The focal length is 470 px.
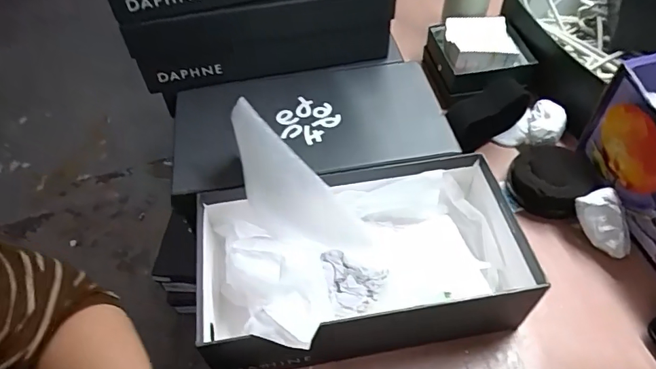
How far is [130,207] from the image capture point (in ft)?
4.467

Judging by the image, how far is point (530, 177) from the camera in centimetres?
53.5

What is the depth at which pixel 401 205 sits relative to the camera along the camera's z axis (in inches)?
19.98

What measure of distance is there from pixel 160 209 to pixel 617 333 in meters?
1.171

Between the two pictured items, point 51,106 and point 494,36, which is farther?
point 51,106

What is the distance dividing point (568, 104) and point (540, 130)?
96 mm

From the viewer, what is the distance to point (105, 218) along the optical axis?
4.370 ft

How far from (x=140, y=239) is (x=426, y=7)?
0.966 m

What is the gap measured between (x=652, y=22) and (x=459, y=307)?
0.487 metres

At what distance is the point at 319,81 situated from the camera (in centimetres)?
56.6

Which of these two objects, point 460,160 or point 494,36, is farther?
point 494,36

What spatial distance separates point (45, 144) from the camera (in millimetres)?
1643

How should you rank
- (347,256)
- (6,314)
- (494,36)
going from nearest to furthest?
(6,314) < (347,256) < (494,36)

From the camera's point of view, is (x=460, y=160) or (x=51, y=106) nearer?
(x=460, y=160)

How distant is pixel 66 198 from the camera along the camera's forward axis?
1.372 meters

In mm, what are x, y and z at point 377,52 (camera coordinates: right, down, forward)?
(61, -161, 569)

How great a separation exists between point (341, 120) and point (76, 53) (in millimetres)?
1295

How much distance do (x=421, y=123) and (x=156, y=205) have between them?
1.046 meters

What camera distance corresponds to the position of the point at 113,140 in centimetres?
147.6

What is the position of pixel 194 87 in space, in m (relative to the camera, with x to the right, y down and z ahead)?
(-0.157, -0.114, 0.548)

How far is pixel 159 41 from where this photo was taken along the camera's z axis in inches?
19.52

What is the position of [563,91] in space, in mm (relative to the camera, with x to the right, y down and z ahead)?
(318, -125, 631)

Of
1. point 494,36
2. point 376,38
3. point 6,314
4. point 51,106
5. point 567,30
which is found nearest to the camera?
point 6,314
